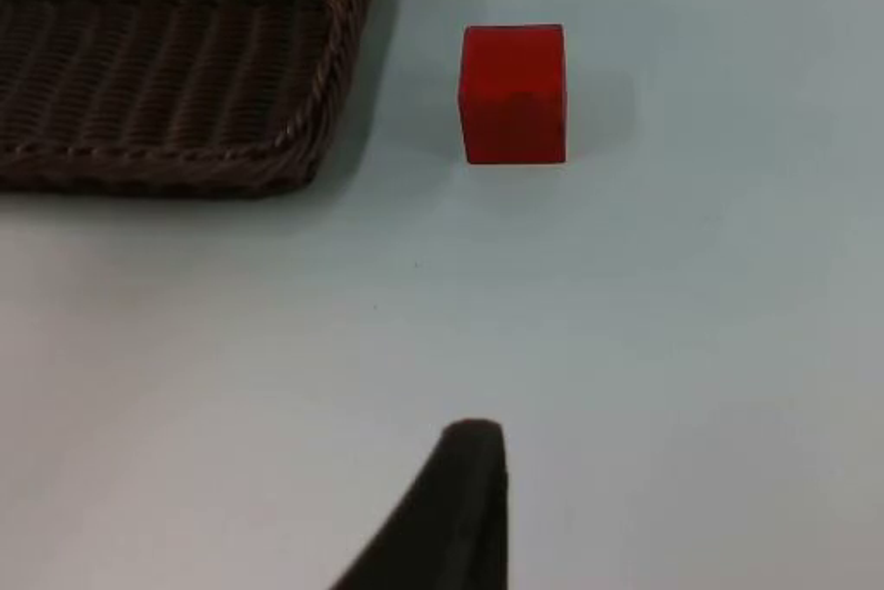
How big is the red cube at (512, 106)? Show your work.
Physical size ~ 6.6 cm
Endpoints: (512, 26), (512, 163)
Apparent size = 163 - 26 = 137 px
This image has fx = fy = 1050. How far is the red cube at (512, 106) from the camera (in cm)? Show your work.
Depth = focal length * physical size / apparent size = 1050 * 6.6 / 137 = 50.6 cm
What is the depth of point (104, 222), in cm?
50.6
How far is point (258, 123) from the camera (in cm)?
52.5
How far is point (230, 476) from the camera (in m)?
0.419
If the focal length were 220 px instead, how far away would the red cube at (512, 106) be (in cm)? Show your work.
Depth = focal length * physical size / apparent size = 220 * 6.6 / 137 = 10.6 cm
